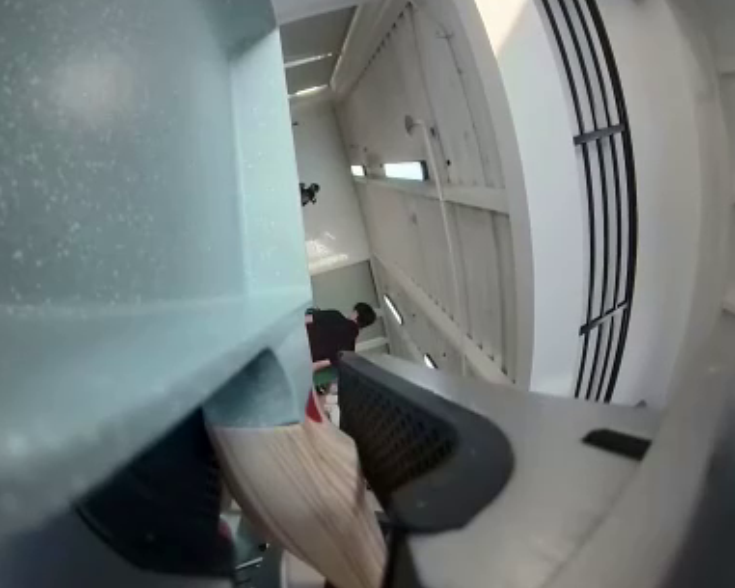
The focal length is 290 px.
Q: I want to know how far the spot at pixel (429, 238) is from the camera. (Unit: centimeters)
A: 404.4
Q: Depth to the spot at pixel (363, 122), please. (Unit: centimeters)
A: 385.0
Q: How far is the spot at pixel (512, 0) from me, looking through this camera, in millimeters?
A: 1125
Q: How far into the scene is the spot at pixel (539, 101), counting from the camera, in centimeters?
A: 139.6
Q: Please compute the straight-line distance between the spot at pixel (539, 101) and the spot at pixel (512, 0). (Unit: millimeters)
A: 609
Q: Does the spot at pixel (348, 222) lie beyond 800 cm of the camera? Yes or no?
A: No
